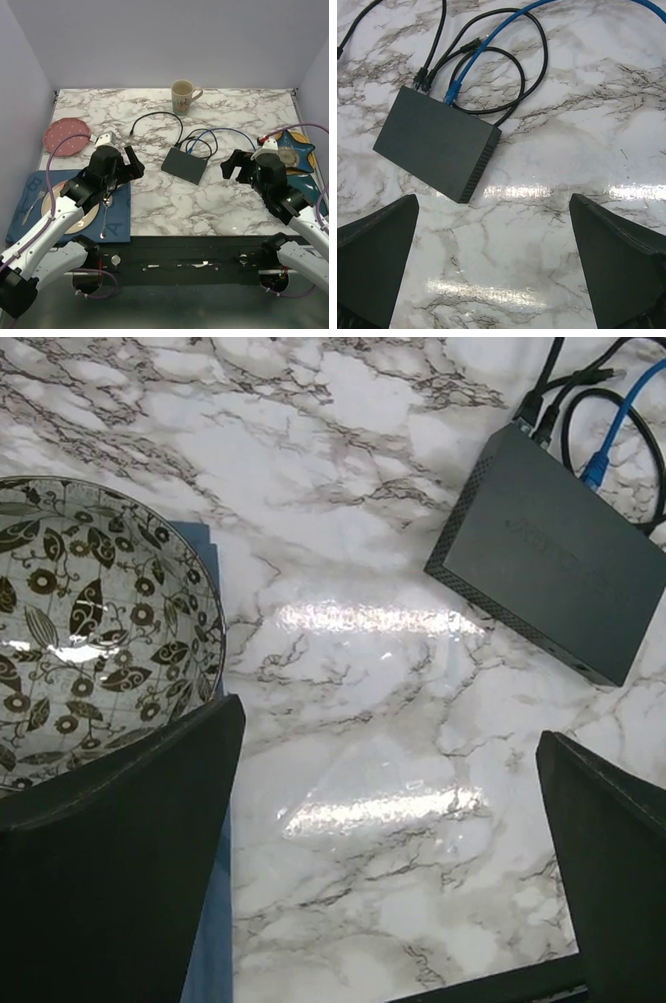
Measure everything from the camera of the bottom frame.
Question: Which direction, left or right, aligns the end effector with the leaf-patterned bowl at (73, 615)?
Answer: My answer: left.

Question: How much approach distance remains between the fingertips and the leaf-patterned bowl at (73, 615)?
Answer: 0.090 meters or so.

